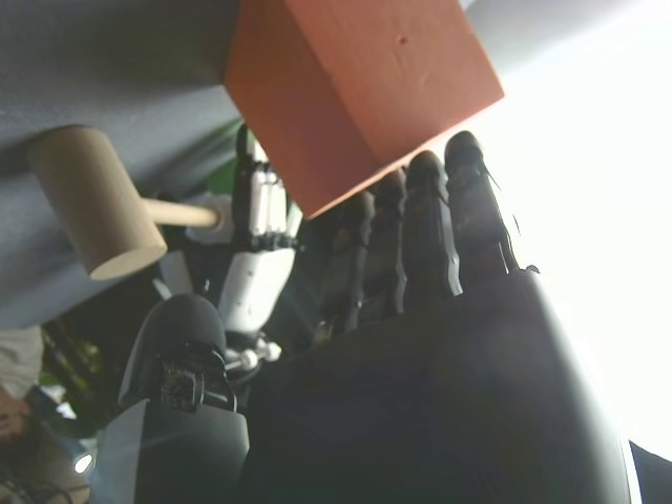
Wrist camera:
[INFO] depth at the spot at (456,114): 18 centimeters
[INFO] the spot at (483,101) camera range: 19 centimeters
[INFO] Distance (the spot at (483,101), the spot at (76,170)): 22 centimeters
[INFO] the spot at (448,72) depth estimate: 18 centimeters
